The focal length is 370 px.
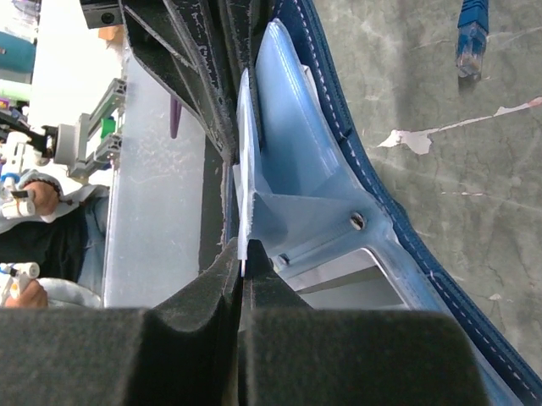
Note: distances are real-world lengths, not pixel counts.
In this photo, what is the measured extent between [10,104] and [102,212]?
181.3cm

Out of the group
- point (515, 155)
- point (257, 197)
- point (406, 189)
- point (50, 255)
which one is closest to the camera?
point (257, 197)

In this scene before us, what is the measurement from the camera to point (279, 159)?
0.132 metres

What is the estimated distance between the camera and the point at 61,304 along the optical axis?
94.9 cm

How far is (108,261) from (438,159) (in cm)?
66.8

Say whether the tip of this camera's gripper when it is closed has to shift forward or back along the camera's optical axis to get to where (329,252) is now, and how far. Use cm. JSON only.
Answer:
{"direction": "back", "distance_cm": 3.1}

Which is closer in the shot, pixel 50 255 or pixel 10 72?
pixel 50 255

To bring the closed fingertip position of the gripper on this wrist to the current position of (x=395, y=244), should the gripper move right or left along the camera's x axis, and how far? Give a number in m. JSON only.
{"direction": "right", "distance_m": 0.044}

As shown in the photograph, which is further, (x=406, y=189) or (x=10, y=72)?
(x=10, y=72)

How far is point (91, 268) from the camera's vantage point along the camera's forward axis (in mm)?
992

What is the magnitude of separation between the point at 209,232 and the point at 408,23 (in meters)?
0.257

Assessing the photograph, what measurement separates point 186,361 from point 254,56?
114 mm

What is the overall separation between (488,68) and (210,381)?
19.1 centimetres

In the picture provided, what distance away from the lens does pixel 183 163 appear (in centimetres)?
45.5

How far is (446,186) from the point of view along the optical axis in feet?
0.618

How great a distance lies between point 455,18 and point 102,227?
3.239ft

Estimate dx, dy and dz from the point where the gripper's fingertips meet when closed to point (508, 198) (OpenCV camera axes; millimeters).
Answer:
(116, -20, 16)

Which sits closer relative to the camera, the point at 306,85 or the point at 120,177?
the point at 306,85

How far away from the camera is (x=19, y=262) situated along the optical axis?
3.244 feet

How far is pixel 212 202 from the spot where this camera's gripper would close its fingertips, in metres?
0.237

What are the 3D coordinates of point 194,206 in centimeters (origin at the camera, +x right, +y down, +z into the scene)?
(-8.8, 0.4, 41.6)

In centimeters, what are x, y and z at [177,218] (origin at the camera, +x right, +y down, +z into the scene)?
(-11.7, 2.0, 45.4)

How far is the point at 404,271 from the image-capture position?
0.100m

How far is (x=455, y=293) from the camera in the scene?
0.097 m

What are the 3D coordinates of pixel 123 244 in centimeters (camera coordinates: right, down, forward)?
(-26.1, 7.2, 63.9)

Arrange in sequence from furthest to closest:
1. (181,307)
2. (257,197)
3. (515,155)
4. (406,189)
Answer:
(406,189), (515,155), (257,197), (181,307)

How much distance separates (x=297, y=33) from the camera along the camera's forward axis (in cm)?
11.9
